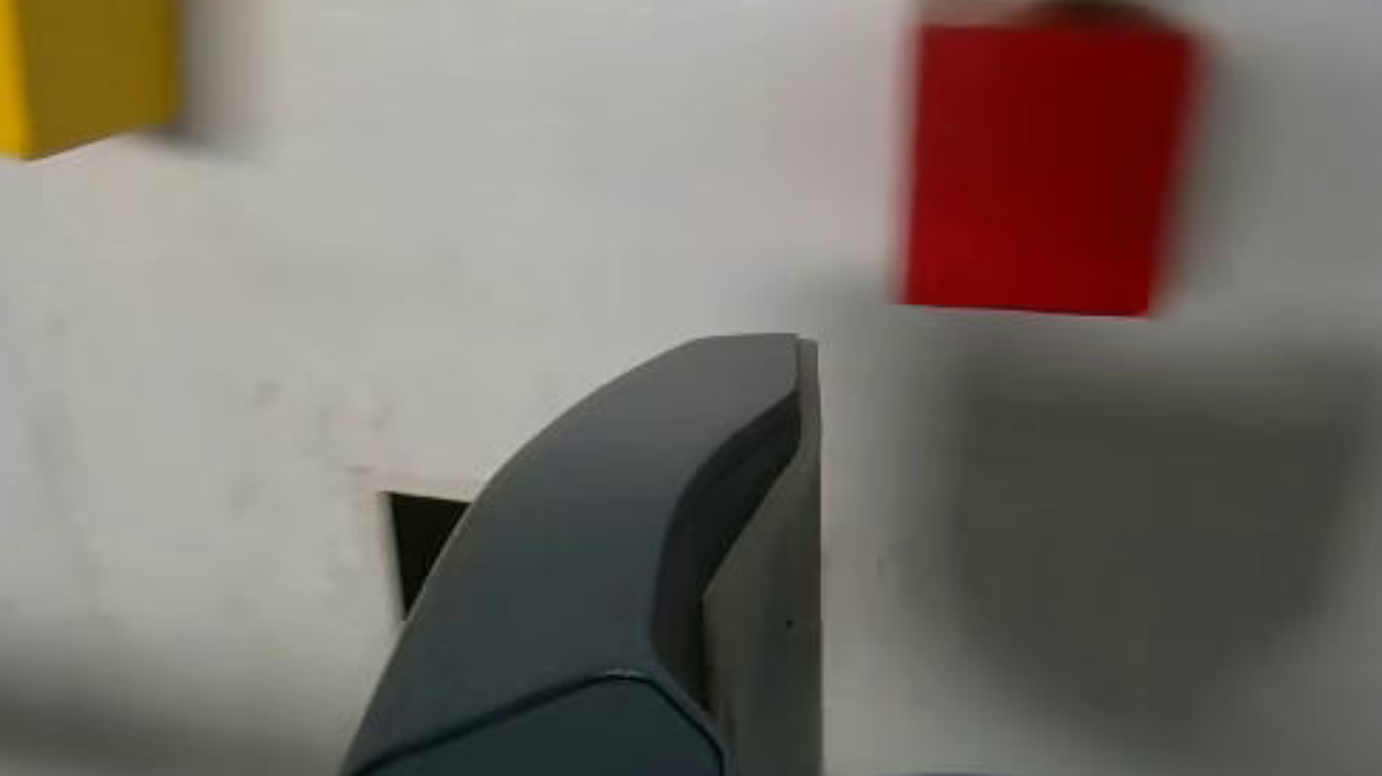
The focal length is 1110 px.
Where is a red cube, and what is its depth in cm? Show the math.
Location: (1053, 105)
Opposite edges: (913, 148), (1183, 165)
Apparent size = √((1183 − 913)² + (165 − 148)²) = 271 px
Physical size ≈ 3.7 cm
Distance = focal length × physical size ÷ apparent size = 1110 × 3.7 ÷ 271 = 15.2 cm
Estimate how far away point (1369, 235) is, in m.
0.185
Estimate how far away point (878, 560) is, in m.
0.233
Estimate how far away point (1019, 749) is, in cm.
25.3
